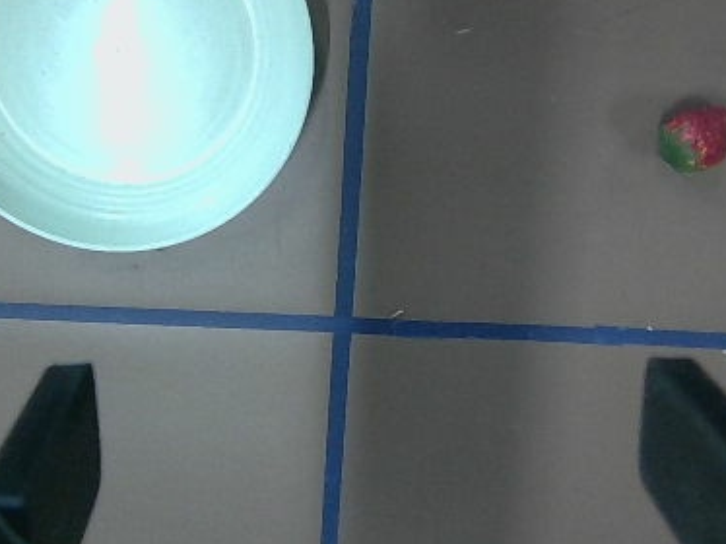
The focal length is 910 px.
From the tips of the fingers, how far is it to the plate at column 107, row 35, in mm? Reply in plain English.
Close to 324 millimetres.

